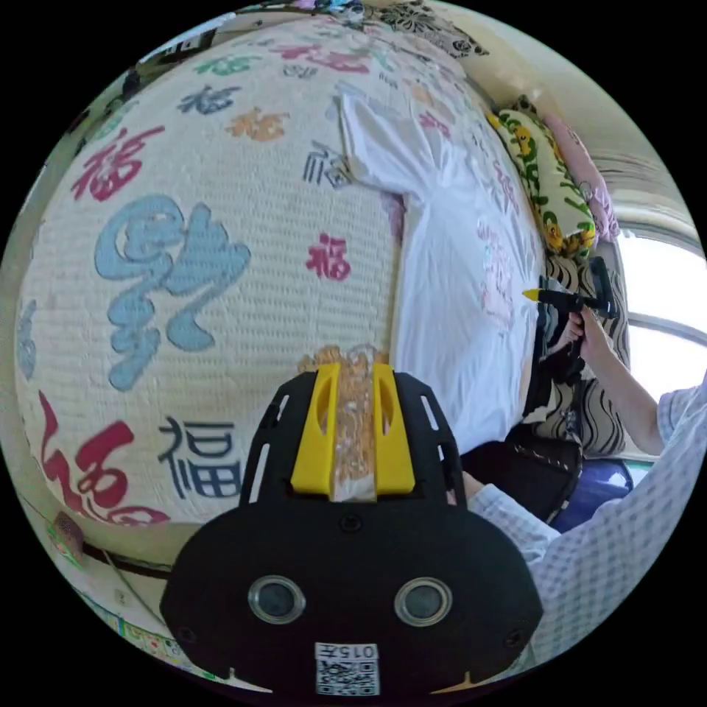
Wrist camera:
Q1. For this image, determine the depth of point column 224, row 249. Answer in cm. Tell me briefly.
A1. Roughly 12.8 cm.

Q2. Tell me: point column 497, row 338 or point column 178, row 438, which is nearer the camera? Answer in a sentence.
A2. That's point column 178, row 438.

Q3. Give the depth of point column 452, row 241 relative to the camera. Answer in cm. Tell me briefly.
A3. Somewhere near 26.1 cm.

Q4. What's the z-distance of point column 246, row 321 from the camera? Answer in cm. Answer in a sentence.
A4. The depth is 14.7 cm.

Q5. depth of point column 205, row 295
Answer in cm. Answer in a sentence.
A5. The camera is 12.7 cm from point column 205, row 295.

